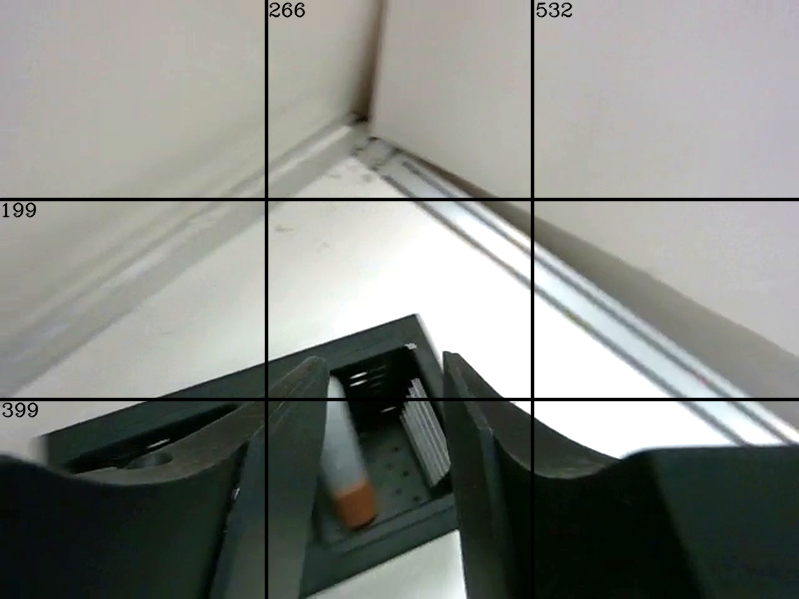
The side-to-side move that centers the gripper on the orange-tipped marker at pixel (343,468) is 2.6 centimeters left.
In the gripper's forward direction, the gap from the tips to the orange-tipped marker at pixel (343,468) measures 2.2 centimeters.
